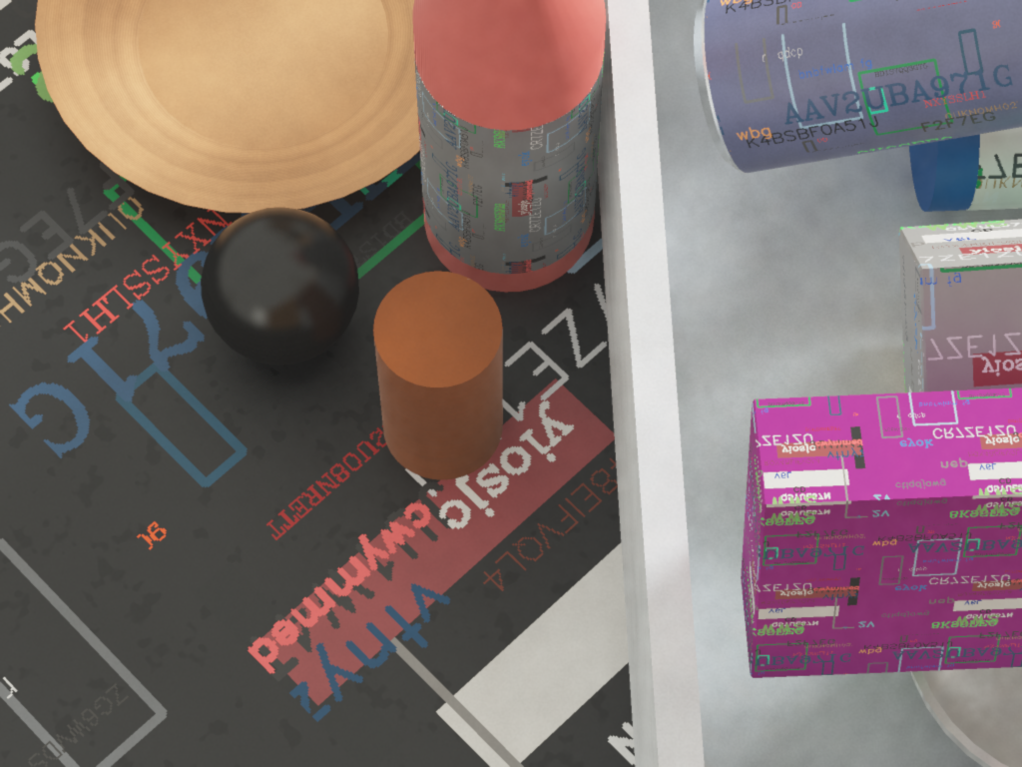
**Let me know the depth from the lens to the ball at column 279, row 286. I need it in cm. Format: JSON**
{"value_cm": 100.1}

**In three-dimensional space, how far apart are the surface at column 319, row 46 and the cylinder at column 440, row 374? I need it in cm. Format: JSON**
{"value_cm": 19.5}

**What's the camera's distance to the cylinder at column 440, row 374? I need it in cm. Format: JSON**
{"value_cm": 95.8}

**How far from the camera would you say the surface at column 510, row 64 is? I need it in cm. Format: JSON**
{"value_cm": 92.2}

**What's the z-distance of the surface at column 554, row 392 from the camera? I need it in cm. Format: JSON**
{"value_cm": 104.3}

